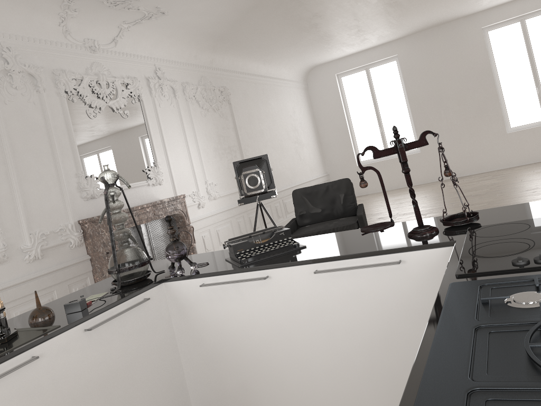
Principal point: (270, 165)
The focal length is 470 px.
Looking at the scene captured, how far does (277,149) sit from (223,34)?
11.0ft

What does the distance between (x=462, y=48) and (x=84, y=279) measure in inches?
398

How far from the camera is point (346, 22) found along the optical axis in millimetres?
9435

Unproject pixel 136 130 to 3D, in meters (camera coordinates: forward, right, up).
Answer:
(6.79, -1.95, 0.51)

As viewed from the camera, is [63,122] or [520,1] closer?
[63,122]

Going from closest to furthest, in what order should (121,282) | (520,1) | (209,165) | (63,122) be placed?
(121,282) → (63,122) → (209,165) → (520,1)

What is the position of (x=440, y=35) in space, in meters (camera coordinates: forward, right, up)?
(11.70, 4.25, 3.27)

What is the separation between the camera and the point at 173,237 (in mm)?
2472

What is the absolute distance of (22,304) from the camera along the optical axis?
476cm

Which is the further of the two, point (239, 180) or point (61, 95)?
point (239, 180)

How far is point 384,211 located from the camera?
9.06 metres

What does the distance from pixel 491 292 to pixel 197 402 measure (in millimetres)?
1788

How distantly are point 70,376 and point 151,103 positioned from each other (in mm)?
5739

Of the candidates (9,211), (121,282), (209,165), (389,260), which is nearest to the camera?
(389,260)

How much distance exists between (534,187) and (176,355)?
23.8 ft

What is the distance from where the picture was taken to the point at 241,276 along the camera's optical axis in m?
2.21

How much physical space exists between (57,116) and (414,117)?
29.9 ft

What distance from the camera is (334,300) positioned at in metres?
2.01

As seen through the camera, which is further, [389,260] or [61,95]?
[61,95]

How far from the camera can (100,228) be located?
544cm

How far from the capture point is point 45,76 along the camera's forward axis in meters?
5.60

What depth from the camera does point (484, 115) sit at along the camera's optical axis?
11.4m

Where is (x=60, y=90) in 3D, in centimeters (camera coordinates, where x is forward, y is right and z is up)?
(572, -257, 92)
